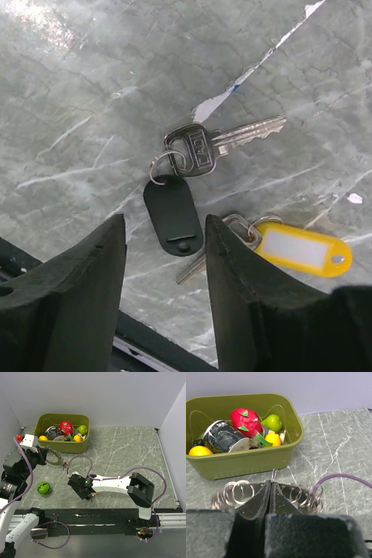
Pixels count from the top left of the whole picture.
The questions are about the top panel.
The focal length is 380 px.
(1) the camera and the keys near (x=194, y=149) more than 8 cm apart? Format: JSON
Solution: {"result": true}
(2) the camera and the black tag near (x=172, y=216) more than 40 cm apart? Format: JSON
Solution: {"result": false}
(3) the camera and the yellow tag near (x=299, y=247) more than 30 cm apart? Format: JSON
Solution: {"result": false}
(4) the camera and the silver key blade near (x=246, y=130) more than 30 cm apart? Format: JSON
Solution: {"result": false}
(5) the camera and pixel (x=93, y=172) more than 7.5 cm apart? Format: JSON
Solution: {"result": true}
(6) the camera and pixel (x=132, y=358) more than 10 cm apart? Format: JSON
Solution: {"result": true}
